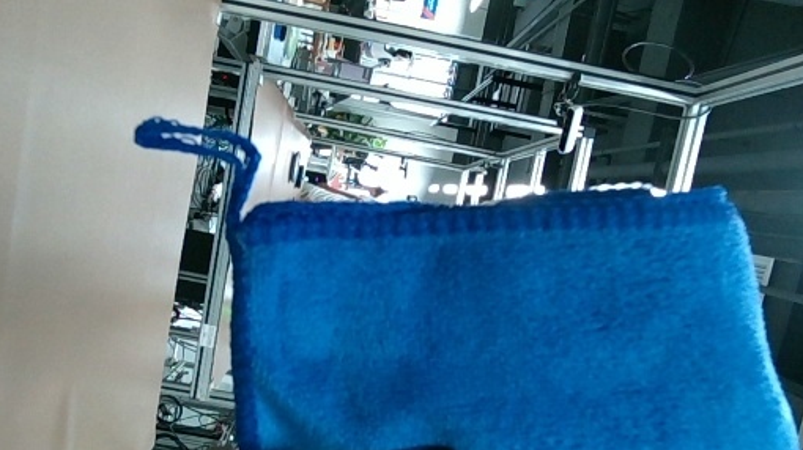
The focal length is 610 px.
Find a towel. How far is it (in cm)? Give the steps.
Pixel: (569, 339)
Edge pixels: (238, 415), (789, 415)
Apparent size = 789 - 238 = 551 px
Real size ≈ 13.5 cm
Depth = focal length * real size / apparent size = 610 * 13.5 / 551 = 14.9 cm
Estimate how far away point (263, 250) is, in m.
0.142
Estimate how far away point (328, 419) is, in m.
0.142
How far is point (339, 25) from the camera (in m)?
1.399
